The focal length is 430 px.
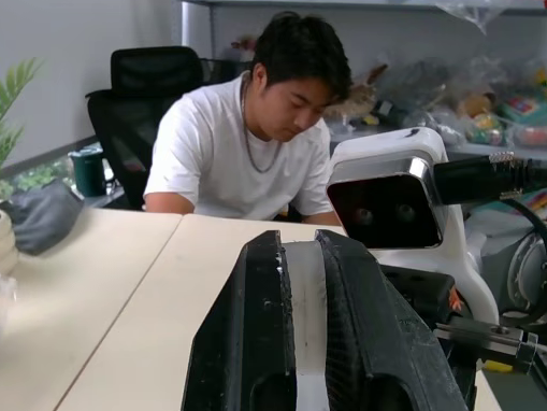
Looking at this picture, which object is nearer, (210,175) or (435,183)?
(435,183)

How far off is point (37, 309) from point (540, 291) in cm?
46.4

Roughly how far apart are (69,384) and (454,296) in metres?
0.34

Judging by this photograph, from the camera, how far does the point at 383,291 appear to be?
7.3 centimetres

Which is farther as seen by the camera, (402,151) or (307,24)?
(307,24)

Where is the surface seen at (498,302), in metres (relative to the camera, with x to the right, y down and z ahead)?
(0.132, 0.057, 0.252)

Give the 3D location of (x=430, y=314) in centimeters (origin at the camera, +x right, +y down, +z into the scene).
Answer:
(5.7, 4.0, 15.5)

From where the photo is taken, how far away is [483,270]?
0.789 ft

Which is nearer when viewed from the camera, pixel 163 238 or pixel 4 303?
pixel 4 303

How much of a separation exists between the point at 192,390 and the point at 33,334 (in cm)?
43.5

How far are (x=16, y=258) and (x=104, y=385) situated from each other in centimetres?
24.4

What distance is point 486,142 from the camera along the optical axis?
1.55m

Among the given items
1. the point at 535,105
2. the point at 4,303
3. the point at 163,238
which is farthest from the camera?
the point at 535,105

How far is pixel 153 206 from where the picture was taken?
863 mm

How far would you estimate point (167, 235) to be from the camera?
2.102 feet

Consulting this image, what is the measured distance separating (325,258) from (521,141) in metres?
1.61

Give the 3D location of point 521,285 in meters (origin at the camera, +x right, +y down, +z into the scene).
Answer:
(0.144, 0.047, 0.248)

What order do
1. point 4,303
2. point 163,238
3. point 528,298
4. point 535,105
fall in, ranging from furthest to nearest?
point 535,105 > point 163,238 > point 4,303 > point 528,298

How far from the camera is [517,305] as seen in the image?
253 millimetres

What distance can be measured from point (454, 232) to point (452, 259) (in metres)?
0.01

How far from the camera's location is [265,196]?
108.2 centimetres

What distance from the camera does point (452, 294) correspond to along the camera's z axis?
0.17 metres

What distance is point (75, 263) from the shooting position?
1.787 feet
